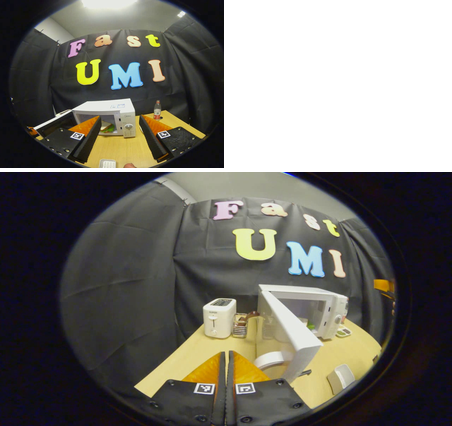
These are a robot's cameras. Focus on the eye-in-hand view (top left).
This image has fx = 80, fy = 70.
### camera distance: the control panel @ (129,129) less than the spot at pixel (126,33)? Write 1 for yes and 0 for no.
1

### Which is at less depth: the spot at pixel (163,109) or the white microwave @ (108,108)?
The white microwave @ (108,108).

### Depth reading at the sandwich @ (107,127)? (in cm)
43.4 cm.

